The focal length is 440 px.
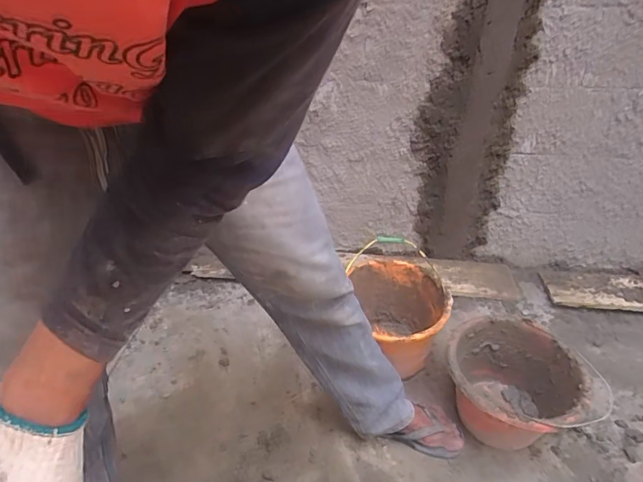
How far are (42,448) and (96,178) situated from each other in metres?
0.316

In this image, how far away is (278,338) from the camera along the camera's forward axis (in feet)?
4.094

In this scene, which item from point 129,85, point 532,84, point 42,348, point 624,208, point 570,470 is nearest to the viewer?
point 129,85

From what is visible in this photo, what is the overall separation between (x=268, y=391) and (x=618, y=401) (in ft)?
2.814

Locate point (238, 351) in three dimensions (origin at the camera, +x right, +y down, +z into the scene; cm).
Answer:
(-22.9, 30.5, 122.3)

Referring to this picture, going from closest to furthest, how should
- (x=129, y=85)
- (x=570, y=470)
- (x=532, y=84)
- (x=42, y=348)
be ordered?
(x=129, y=85) < (x=42, y=348) < (x=570, y=470) < (x=532, y=84)

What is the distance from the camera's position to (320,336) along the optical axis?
32.92 inches

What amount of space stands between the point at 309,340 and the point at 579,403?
0.542m

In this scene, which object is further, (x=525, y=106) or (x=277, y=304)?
(x=525, y=106)

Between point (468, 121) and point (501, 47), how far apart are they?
0.643 feet

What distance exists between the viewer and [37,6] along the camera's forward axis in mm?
219

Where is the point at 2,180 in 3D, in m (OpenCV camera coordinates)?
(-0.370, -0.070, 0.517)

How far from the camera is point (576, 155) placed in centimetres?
121.8

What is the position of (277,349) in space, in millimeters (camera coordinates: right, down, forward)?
(-122, 302, 1227)

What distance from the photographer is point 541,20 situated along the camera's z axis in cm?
104.7

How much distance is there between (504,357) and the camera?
3.500ft

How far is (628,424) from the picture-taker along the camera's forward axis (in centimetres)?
100.8

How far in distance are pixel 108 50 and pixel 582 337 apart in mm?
1344

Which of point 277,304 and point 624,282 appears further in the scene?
point 624,282

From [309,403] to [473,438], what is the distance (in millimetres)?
387

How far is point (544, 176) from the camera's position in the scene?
1.275 meters

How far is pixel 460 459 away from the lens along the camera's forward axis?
0.953 meters

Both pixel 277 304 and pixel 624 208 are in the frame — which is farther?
pixel 624 208
